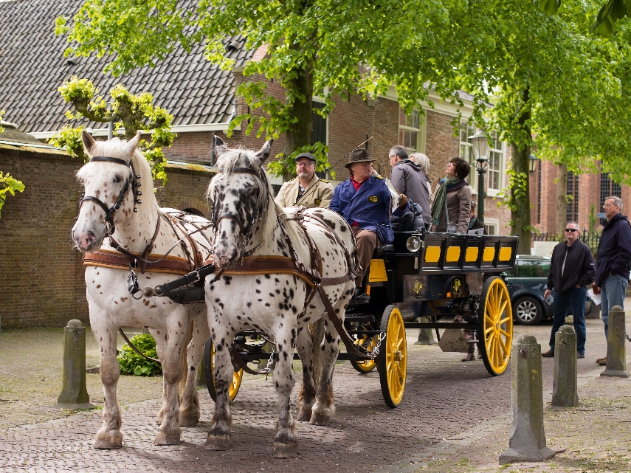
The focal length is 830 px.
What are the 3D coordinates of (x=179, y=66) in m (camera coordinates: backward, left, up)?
(-21.70, 3.57, 4.46)

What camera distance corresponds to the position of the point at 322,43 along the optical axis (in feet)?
41.5

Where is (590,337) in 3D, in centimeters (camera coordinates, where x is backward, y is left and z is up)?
(-1641, -544, -200)

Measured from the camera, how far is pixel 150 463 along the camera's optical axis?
19.5ft

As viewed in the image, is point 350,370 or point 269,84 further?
point 269,84

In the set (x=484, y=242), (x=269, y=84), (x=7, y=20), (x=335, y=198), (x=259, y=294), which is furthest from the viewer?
(x=7, y=20)

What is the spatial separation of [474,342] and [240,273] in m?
5.19

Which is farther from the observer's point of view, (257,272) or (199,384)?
(199,384)

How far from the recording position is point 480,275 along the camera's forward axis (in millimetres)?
11076

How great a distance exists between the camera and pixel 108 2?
14739 millimetres

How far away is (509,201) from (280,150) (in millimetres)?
6991

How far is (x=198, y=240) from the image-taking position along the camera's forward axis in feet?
23.8

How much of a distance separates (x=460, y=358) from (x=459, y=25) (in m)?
5.39

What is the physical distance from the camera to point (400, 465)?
20.0 feet

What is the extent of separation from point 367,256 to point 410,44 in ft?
16.5

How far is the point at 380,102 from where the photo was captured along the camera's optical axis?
26.0m

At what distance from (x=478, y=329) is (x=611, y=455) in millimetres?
4014

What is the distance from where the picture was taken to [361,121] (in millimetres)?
25046

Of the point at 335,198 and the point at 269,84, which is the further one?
the point at 269,84

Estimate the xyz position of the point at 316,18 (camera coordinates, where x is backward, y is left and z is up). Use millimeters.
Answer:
(-12751, -23, 3355)

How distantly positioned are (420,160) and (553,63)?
19.2ft

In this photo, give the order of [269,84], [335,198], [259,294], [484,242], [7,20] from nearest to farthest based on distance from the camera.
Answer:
1. [259,294]
2. [335,198]
3. [484,242]
4. [269,84]
5. [7,20]

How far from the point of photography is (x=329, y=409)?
7.59 m
